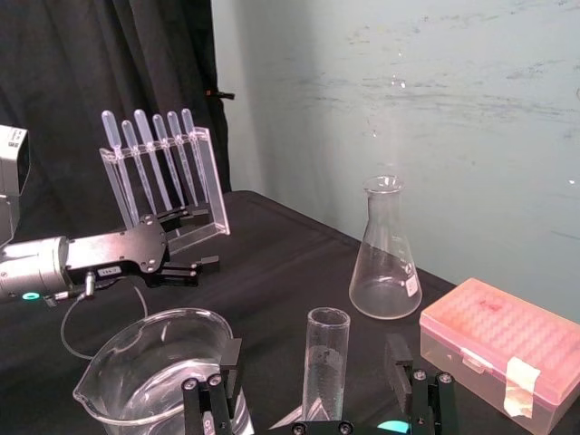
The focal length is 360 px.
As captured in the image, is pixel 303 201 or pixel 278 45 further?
pixel 303 201

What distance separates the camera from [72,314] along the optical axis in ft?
1.62

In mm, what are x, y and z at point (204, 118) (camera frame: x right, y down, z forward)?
(-230, -271, 918)

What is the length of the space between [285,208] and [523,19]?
0.49 metres

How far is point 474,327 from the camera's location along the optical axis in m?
0.31

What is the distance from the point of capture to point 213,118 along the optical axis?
1.18 meters

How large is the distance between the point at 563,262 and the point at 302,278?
43.5 cm

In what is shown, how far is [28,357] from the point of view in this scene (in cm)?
42.5

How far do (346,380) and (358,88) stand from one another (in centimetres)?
68.1

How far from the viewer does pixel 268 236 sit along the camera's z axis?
62.7 cm

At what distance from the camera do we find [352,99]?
2.804 feet

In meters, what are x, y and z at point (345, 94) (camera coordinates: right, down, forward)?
(0.128, -0.314, 0.871)

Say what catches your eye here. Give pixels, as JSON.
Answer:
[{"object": "test tube", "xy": [325, 363]}]

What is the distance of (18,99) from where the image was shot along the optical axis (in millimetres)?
966

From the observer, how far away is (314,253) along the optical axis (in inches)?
21.89

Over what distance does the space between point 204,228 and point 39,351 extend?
30.2 centimetres

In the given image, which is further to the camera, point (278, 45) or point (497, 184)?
point (278, 45)

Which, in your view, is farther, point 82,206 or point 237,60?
point 237,60
